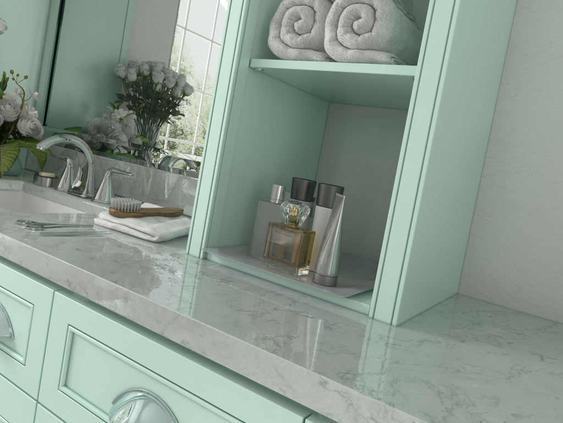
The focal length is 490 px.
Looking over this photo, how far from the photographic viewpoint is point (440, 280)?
40.7 inches

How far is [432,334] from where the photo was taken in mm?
826

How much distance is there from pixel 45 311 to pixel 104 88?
128cm

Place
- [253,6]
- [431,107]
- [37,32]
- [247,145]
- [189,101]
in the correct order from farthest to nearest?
[37,32]
[189,101]
[247,145]
[253,6]
[431,107]

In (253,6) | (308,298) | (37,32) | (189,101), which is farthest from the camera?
(37,32)

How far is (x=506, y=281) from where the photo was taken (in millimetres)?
1139

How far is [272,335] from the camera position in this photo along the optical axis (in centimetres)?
68

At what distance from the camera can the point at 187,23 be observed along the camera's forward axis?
1.73 metres

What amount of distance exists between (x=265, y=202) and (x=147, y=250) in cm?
318

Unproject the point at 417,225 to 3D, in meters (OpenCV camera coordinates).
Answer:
(0.23, 0.06, 0.82)

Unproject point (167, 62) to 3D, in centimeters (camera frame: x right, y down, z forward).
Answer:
(-41, -47, 178)

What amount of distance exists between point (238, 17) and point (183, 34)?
0.77 m

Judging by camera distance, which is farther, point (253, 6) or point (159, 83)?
point (159, 83)

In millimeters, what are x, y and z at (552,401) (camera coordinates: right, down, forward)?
(349, 271, 628)

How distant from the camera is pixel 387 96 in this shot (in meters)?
1.13

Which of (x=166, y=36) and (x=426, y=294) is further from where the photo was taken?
(x=166, y=36)

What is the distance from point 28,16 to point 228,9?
1.49 meters

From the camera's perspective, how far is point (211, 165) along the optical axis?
3.50 ft

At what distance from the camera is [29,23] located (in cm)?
213

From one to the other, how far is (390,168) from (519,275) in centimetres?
40

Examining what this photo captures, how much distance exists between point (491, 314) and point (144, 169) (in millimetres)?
1263

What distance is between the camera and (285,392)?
1.98ft

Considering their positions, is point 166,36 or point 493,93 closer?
point 493,93
